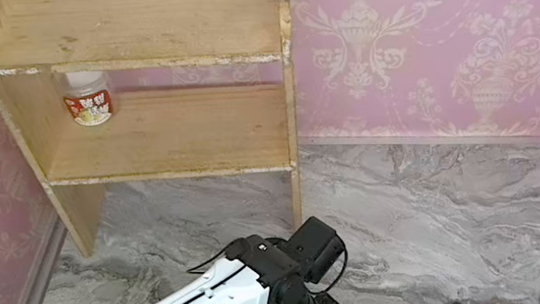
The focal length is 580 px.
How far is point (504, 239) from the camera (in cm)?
107.3
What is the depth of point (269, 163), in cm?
90.7
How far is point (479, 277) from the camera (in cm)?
101.7
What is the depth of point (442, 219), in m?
1.104
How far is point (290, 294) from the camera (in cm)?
60.4
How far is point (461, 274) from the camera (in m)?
1.024
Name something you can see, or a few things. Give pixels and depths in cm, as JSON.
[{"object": "wooden two-tier shelf", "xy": [151, 134], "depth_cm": 95.5}]
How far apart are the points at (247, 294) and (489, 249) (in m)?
0.619
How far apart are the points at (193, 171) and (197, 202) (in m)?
0.246
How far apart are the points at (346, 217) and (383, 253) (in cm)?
10.4
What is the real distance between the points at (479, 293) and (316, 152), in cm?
44.6
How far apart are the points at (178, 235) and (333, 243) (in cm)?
47.4
